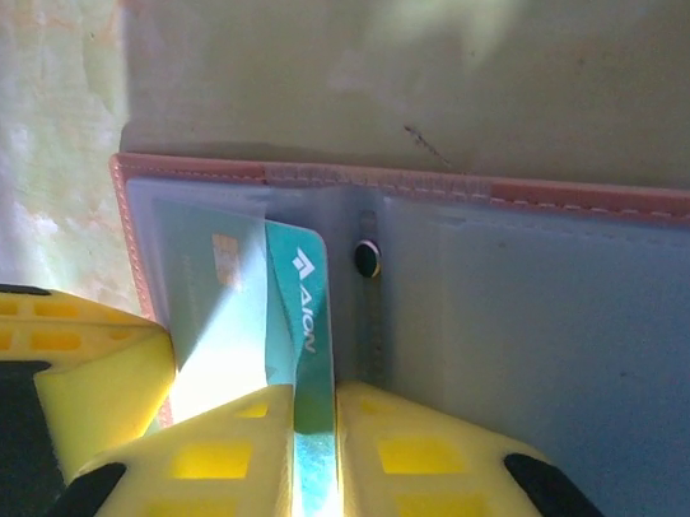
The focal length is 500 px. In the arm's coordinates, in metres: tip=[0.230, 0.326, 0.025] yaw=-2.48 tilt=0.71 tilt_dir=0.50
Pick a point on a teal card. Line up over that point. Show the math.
Teal card: at (299, 289)
Spot straight below the gripper: (314, 406)
Offset right in the picture ≈ -0.003 m
Offset up in the picture ≈ 0.024 m
Picture right, in the arm's axes = (cos(yaw), sin(yaw)) = (cos(-2.48), sin(-2.48)) = (-0.789, -0.614)
Picture up, in the arm's axes = (-sin(yaw), cos(yaw)) = (0.614, -0.789)
Move = offset right * picture right + offset up * picture up = -0.003 * (-0.789, -0.614) + 0.024 * (0.614, -0.789) = (0.017, -0.017) m
Goal = tip + move = (0.230, 0.326) + (0.017, -0.017) = (0.247, 0.309) m
Distance to move = sqrt(0.017^2 + (-0.017)^2) = 0.024 m
Lined up already (within 0.02 m)? 0.024 >= 0.02, so no
